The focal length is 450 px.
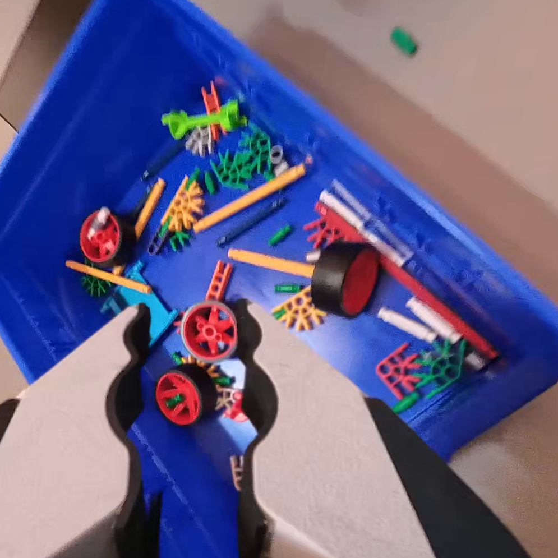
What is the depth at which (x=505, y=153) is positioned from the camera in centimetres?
28.4

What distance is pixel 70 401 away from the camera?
8.3 cm

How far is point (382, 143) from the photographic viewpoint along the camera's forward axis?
1.004ft

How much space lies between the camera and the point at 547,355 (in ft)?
0.669

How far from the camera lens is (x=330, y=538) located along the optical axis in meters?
0.063

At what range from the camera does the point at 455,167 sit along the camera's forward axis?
29.1cm

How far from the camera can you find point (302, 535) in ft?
0.206

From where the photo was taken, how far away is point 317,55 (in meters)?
0.328

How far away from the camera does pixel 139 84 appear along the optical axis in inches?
12.18
